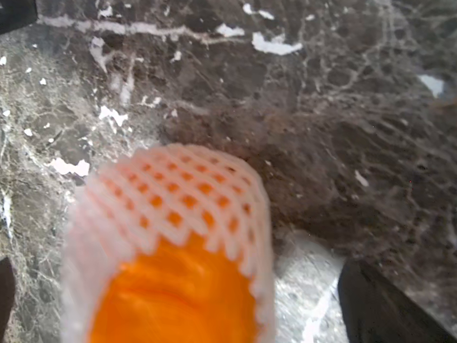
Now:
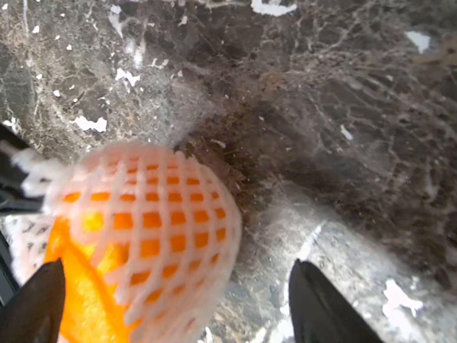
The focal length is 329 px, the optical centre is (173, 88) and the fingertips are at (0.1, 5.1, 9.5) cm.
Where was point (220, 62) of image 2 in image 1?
[220, 102]
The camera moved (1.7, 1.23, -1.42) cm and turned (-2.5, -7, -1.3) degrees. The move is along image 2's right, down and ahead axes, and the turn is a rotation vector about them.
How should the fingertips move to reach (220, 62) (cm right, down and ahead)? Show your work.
Same point in image 1: (220, 102)
Lens distortion: small
Corrected for the turn = (220, 102) rotated by (2.5, 7, 1.3) degrees = (262, 89)
Shift in x = 262 - 220 = 42 px
Pixels from centre = 262 - 173 = 89 px
Depth = (focal length × move right - pixels from centre × move ahead) / shift = (329 × 1.7 - 89 × (-1.42)) / 42 = (559.3 - (-126.38)) / 42 = 685.68 / 42 = 16.3 cm
Right of the camera = (x - centre x) × depth / focal length = (220 - 173) × 16.3 / 329 = 2.3 cm
Down from the camera = (y - centre y) × depth / focal length = (62 - 88) × 16.3 / 329 = -1.3 cm
From the fingertips = (right, down, depth) - fingertips = (2.3, -1.3, 16.3) - (0.1, 5.1, 9.5) = (2.2, -6.4, 6.8) cm
Between the fingers? no
